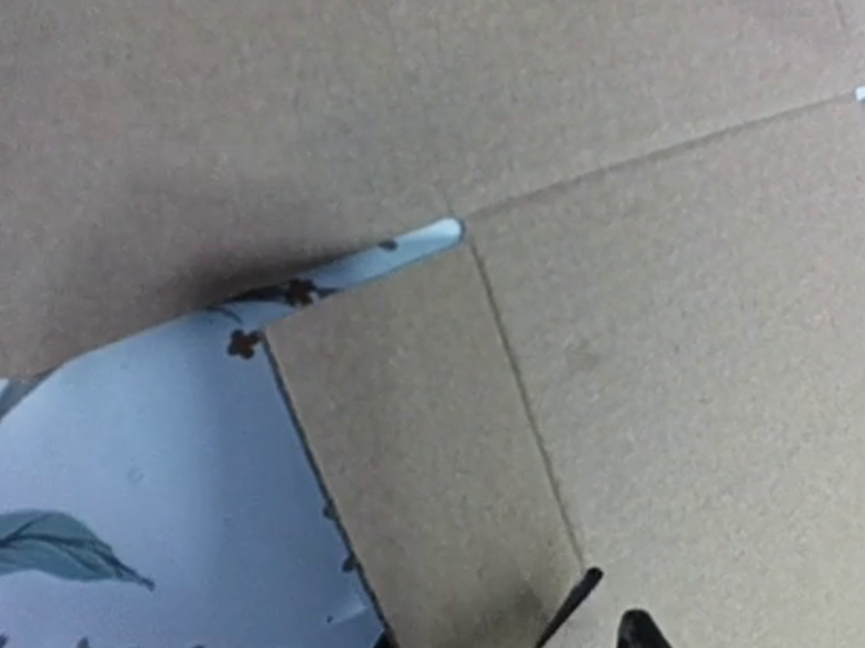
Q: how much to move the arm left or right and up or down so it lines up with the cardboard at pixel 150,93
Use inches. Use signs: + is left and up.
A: +1.8, +2.9
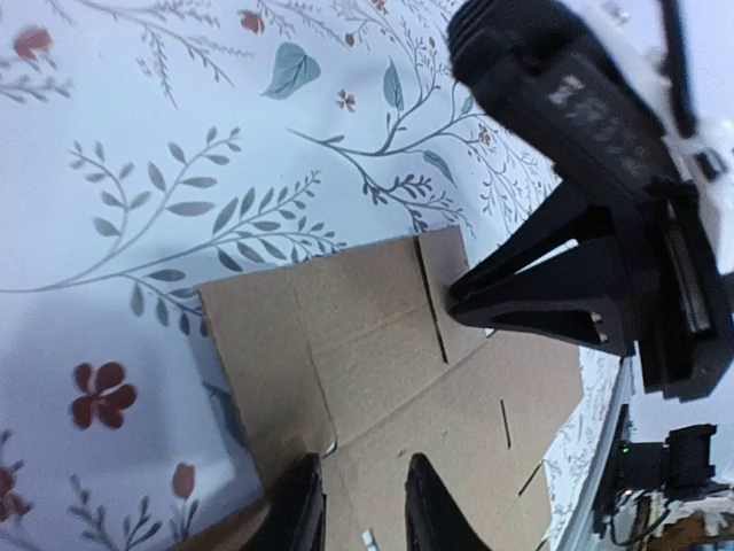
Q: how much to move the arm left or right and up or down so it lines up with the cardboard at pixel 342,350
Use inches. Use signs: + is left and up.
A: +0.3, +0.5
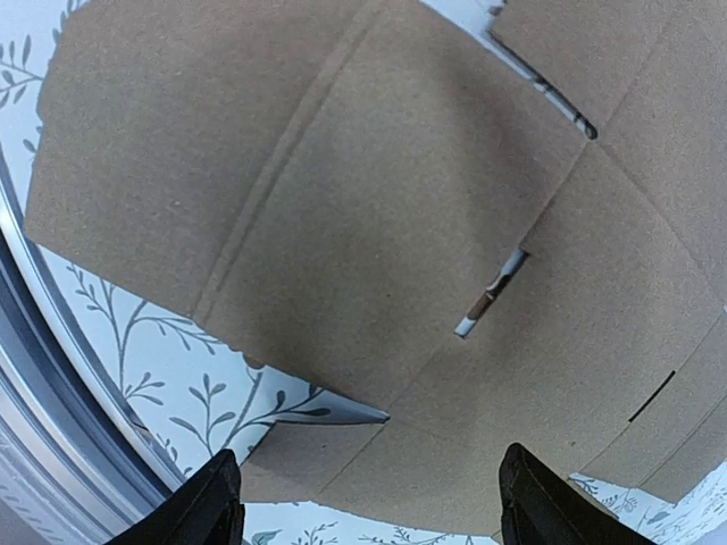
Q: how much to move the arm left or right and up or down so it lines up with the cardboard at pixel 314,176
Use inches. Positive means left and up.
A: +0.5, +2.8
